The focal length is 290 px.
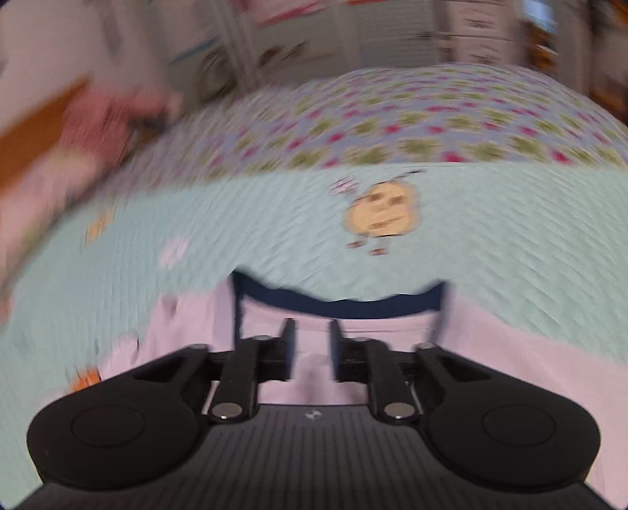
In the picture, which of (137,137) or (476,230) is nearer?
(476,230)

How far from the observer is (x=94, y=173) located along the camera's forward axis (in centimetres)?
77.7

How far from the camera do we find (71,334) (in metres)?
0.300

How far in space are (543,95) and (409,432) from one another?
0.856 metres

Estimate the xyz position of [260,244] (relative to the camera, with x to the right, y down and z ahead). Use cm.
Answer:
(-6.4, -1.8, 32.5)

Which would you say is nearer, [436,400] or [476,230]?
[436,400]

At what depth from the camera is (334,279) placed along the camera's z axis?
0.262m

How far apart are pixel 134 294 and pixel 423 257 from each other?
344 mm

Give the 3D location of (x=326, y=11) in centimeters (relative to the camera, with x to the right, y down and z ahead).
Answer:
(5.4, -149.2, 128.1)

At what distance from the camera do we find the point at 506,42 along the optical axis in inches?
45.56

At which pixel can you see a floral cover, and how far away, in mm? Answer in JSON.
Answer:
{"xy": [393, 130], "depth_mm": 470}

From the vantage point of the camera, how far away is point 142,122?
0.917 m

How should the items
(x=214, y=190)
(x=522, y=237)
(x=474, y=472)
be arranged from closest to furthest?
(x=474, y=472) → (x=522, y=237) → (x=214, y=190)

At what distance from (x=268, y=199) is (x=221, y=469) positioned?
1.241 ft

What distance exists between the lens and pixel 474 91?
56.2cm

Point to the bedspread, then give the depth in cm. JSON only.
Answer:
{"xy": [510, 235], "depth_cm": 24.2}

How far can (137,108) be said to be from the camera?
88.0 cm

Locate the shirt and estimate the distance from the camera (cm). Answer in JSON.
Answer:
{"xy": [510, 353], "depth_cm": 16.7}

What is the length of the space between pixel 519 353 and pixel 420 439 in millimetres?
171

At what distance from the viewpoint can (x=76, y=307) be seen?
1.124ft
